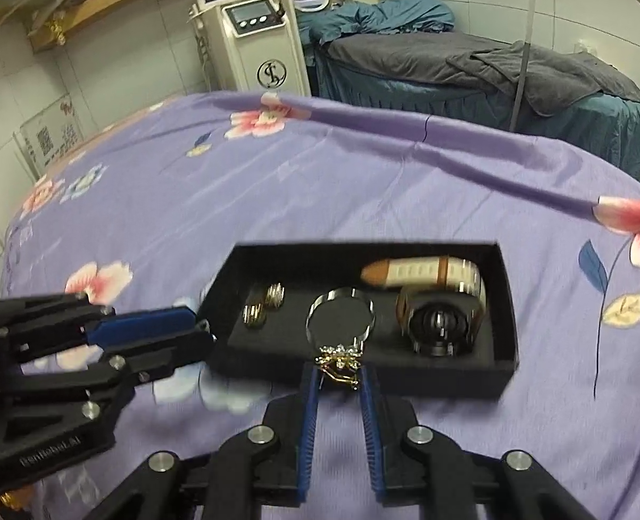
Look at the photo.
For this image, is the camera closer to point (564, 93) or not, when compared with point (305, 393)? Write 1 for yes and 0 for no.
0
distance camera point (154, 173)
Approx. 19.7 inches
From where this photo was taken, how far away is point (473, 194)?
Approx. 11.9 inches
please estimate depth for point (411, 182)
Approx. 13.2 inches
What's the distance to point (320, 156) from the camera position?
Approx. 16.5 inches
